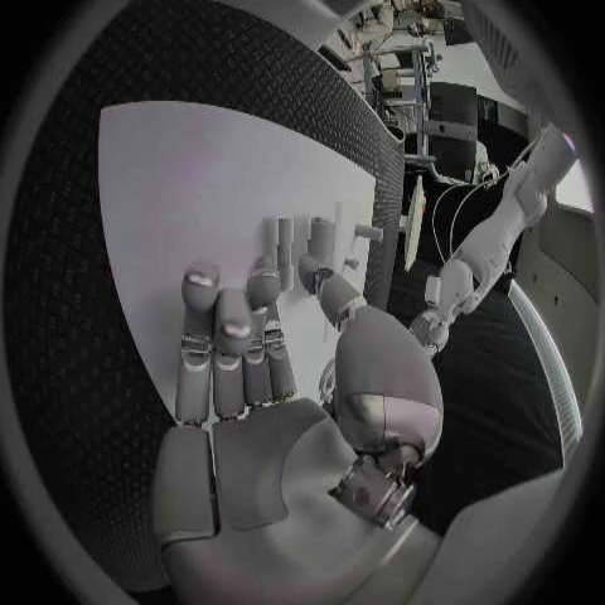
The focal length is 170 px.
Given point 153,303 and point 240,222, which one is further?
point 240,222

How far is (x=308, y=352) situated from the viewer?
0.238m

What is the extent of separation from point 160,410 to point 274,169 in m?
0.184

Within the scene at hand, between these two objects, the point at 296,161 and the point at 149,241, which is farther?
the point at 296,161

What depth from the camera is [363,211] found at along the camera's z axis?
0.271 meters

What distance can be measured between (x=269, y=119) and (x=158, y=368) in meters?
0.174

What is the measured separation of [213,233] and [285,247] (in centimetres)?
6.2

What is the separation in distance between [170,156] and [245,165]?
0.173 ft

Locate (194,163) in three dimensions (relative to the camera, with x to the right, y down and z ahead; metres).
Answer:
(-0.063, -0.068, 0.079)

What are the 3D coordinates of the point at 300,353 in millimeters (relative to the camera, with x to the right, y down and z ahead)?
(4, 56, 223)

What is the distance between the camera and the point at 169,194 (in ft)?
0.242

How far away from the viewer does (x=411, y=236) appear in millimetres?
1100

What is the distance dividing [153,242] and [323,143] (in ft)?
0.608

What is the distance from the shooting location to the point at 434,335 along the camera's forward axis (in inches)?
12.51

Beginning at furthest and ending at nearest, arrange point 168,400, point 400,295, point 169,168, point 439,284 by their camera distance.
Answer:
point 400,295 > point 439,284 > point 168,400 > point 169,168

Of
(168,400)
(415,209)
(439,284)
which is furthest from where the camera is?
(415,209)

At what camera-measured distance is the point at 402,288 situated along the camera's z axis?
1.741m

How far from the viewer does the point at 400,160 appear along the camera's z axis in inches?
17.13

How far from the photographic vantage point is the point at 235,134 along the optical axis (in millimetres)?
91

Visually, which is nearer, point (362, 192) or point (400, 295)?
point (362, 192)

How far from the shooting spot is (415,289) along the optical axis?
1669 millimetres

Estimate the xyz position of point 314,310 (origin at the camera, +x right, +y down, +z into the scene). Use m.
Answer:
(0.022, 0.009, 0.222)

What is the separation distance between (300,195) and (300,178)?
1.4cm
